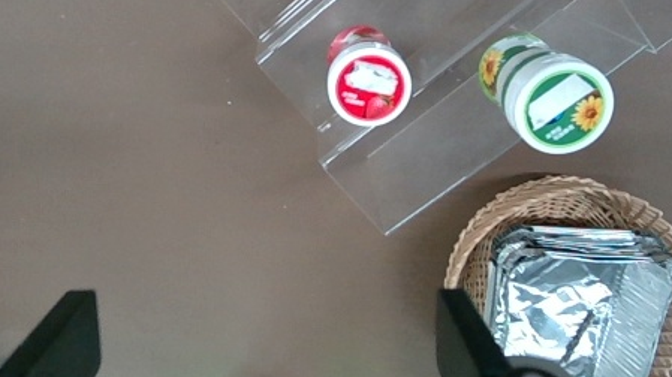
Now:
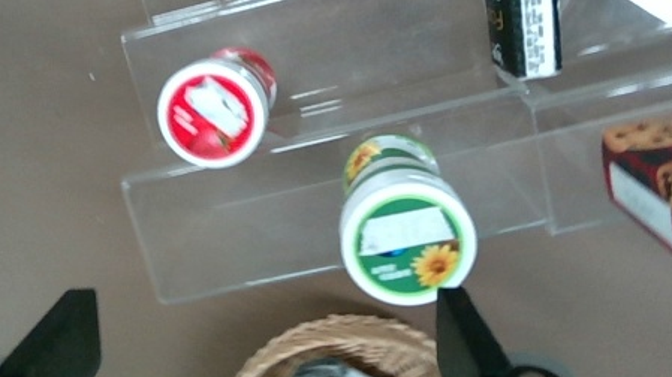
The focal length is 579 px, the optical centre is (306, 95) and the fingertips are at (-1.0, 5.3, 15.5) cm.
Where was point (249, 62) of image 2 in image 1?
[365, 34]
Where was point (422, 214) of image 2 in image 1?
[565, 83]
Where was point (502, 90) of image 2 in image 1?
out of view
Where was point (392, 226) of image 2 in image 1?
[548, 101]
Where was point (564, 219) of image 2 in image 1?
[659, 37]
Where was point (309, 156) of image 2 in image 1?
[438, 84]
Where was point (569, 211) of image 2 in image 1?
[660, 30]
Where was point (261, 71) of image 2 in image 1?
[379, 37]
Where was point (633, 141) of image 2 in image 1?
out of view
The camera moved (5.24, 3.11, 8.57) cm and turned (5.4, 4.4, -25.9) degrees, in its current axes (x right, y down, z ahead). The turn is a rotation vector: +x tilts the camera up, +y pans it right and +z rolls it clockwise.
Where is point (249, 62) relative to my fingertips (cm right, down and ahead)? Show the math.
In image 1: (365, 34)
Lens distortion: small
Without the rotation = (365, 34) rotated by (-5.4, -4.4, 25.9) degrees = (330, 109)
Parallax in x = 330 - 249 = 81 px
Pixels from centre = 330 - 306 = 24 px
Depth = (focal length * move right - pixels from centre * move ahead) / parallax = (579 * 5.24 - 24 * 8.57) / 81 = (3033.96 - 205.68) / 81 = 2828.28 / 81 = 34.9 cm
Right of the camera = (x - centre x) * depth / focal length = (249 - 306) * 34.9 / 579 = -3.4 cm
Down from the camera = (y - centre y) * depth / focal length = (62 - 95) * 34.9 / 579 = -2.0 cm
Offset = (right, down, depth) - fingertips = (-3.4, -2.0, 34.9) - (-1.0, 5.3, 15.5) = (-2.4, -7.3, 19.4) cm
Between the fingers? no
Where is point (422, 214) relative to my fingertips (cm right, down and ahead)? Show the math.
In image 1: (565, 83)
Lens distortion: small
Without the rotation = (565, 83) rotated by (-5.4, -4.4, 25.9) degrees = (485, 238)
Parallax in x = 485 - 422 = 63 px
Pixels from centre = 485 - 306 = 179 px
Depth = (focal length * move right - pixels from centre * move ahead) / parallax = (579 * 5.24 - 179 * 8.57) / 63 = (3033.96 - 1534.03) / 63 = 1499.93 / 63 = 23.8 cm
Right of the camera = (x - centre x) * depth / focal length = (422 - 306) * 23.8 / 579 = 4.8 cm
Down from the camera = (y - centre y) * depth / focal length = (214 - 95) * 23.8 / 579 = 4.9 cm
Offset = (right, down, depth) - fingertips = (4.8, 4.9, 23.8) - (-1.0, 5.3, 15.5) = (5.8, -0.4, 8.3) cm
Between the fingers? no
